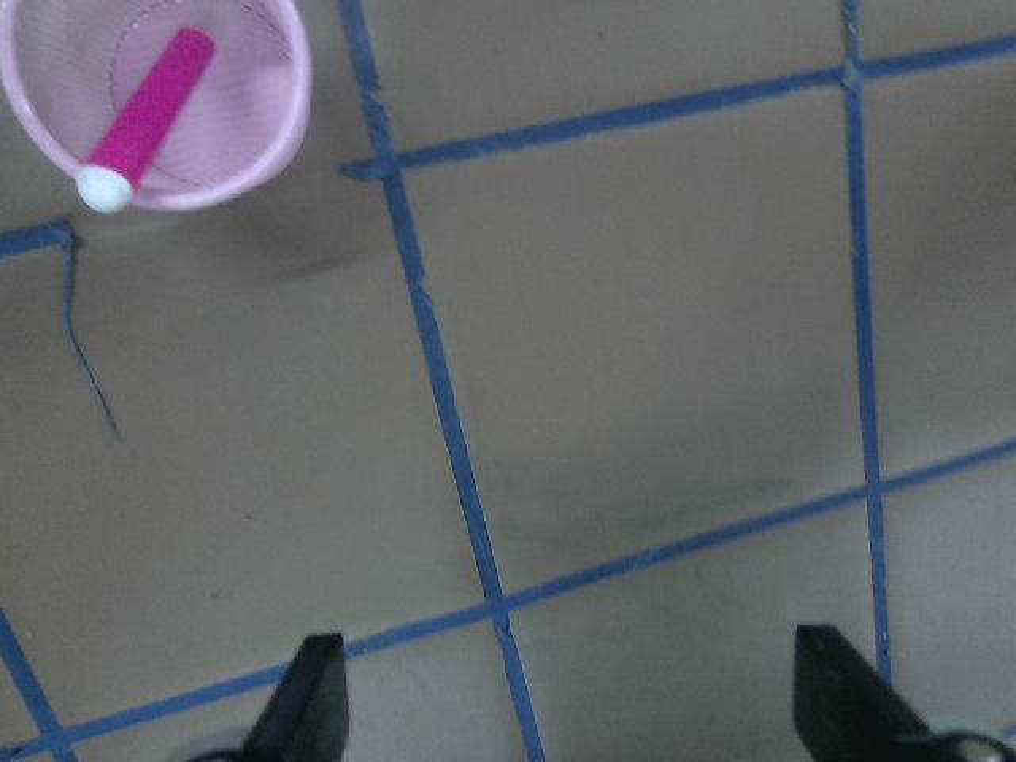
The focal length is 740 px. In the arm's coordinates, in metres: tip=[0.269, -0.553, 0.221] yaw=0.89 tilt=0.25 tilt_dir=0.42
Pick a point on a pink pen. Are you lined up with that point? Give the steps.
Pink pen: pixel (121, 159)
Where the gripper would land: (437, 401)
Gap right in the image ≈ -0.106 m
Gap up in the image ≈ 0.111 m
Image right, in the arm's axes = (cos(yaw), sin(yaw)) = (cos(0.89), sin(0.89)) = (0.629, 0.777)
Image up, in the arm's axes = (-sin(yaw), cos(yaw)) = (-0.777, 0.629)
Move = gap right × image right + gap up × image up = -0.106 × (0.629, 0.777) + 0.111 × (-0.777, 0.629) = (-0.153, -0.013) m
New position = tip + move = (0.269, -0.553) + (-0.153, -0.013) = (0.116, -0.566) m
Distance to move = √((-0.153)² + (-0.013)²) = 0.154 m
Lined up (within 0.02 m)? 0.154 ≥ 0.02, so no
